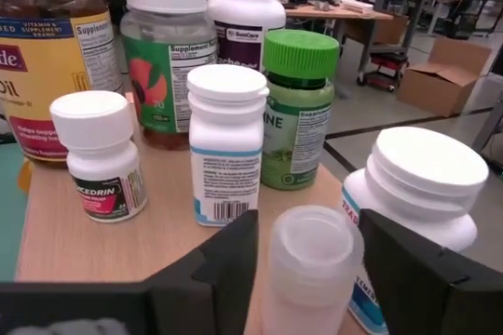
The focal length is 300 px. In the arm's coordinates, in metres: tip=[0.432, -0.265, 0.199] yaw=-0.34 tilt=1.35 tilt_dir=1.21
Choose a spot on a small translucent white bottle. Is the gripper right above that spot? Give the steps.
Small translucent white bottle: at (310, 270)
Spot straight below the gripper: (288, 313)
Error right in the image ≈ -0.001 m
Error up in the image ≈ -0.023 m, ignoring height (the point only appears above the landing spot because of the viewpoint)
Image right, in the arm's axes = (cos(yaw), sin(yaw)) = (cos(-0.34), sin(-0.34)) = (0.943, -0.333)
Image up, in the arm's axes = (-sin(yaw), cos(yaw)) = (0.333, 0.943)
Move = error right · image right + error up · image up = -0.001 · (0.943, -0.333) + (-0.023) · (0.333, 0.943) = (-0.009, -0.021) m
Target = tip + move = (0.432, -0.265) + (-0.009, -0.021) = (0.423, -0.286) m
Distance to move = √((-0.009)² + (-0.021)²) = 0.023 m
Lined up (within 0.02 m)? 0.023 ≥ 0.02, so no
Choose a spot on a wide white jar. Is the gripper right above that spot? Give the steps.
Wide white jar: at (417, 214)
Spot straight below the gripper: (288, 313)
Error right in the image ≈ 0.036 m
Error up in the image ≈ -0.003 m
Image right, in the arm's axes = (cos(yaw), sin(yaw)) = (cos(-0.34), sin(-0.34)) = (0.943, -0.333)
Image up, in the arm's axes = (-sin(yaw), cos(yaw)) = (0.333, 0.943)
Move = error right · image right + error up · image up = 0.036 · (0.943, -0.333) + (-0.003) · (0.333, 0.943) = (0.033, -0.015) m
Target = tip + move = (0.432, -0.265) + (0.033, -0.015) = (0.465, -0.280) m
Distance to move = √(0.033² + (-0.015)²) = 0.036 m
Lined up (within 0.02 m)? 0.036 ≥ 0.02, so no
